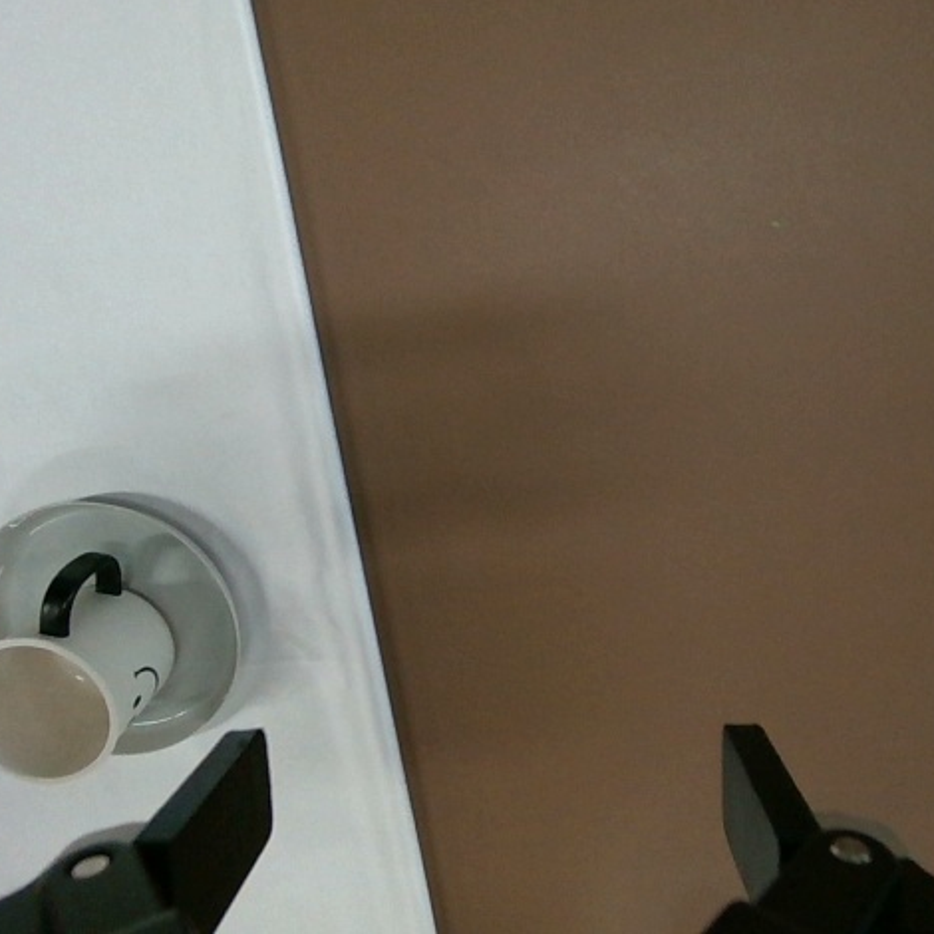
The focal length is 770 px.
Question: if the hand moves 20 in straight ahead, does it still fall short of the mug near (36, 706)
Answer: No.

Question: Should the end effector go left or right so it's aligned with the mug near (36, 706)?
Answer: Left.

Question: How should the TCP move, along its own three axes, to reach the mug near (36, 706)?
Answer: 11.4 in to the left, 4.7 in down, 11.0 in forward.

